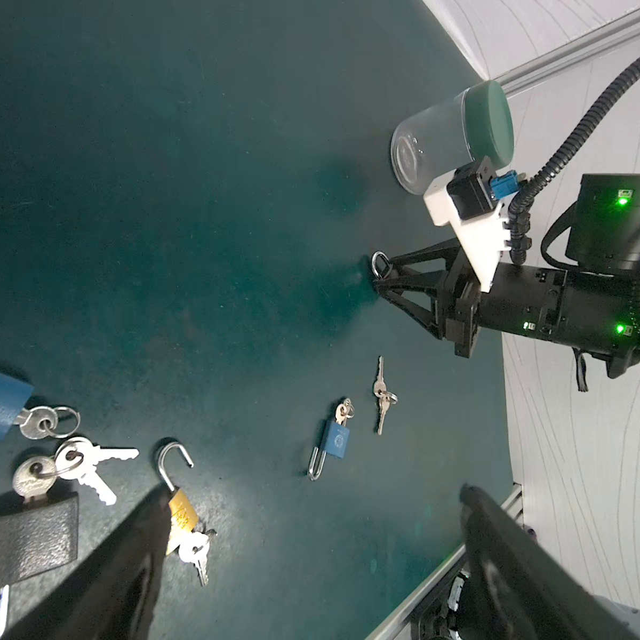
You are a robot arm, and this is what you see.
Which way should I jog the tool to line it up with the brass padlock, left or right? -> left
Would a 20 cm advance of the TCP along its approach vector fall short of the green lid? True or false? -> true
need to line up on the green lid, how much each way
Answer in centimetres. A rough figure will do. -> right 17 cm, up 9 cm
